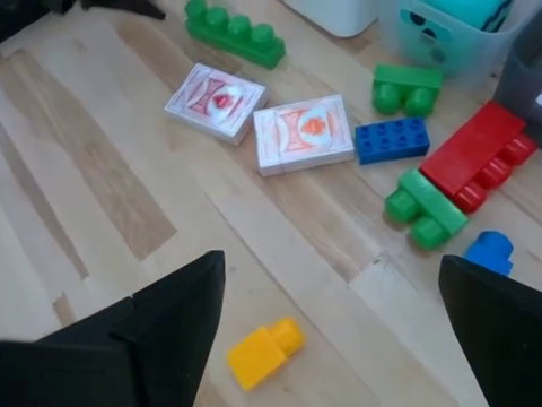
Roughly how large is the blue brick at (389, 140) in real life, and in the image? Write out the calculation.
Real size ≈ 6.4 cm
Endpoints: (357, 145), (426, 135)
Size in the image = √((426 − 357)² + (145 − 135)²) = 70 px
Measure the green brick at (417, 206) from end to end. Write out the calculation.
Real size ≈ 5.9 cm
Endpoints: (398, 188), (450, 238)
Size in the image = √((450 − 398)² + (238 − 188)²) = 72 px
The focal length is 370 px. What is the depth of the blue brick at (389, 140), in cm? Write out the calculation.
Distance = focal length × real size ÷ size in the image = 370 × 6.4 ÷ 70 = 33.8 cm
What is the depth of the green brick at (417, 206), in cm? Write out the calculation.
Distance = focal length × real size ÷ size in the image = 370 × 5.9 ÷ 72 = 30.3 cm
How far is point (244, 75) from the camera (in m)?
0.42
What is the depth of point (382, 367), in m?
0.29
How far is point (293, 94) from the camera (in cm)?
40.0
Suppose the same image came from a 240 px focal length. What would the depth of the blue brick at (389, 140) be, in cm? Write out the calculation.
Distance = focal length × real size ÷ size in the image = 240 × 6.4 ÷ 70 = 21.9 cm
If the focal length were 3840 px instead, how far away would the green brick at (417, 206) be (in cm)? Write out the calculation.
Distance = focal length × real size ÷ size in the image = 3840 × 5.9 ÷ 72 = 314.7 cm
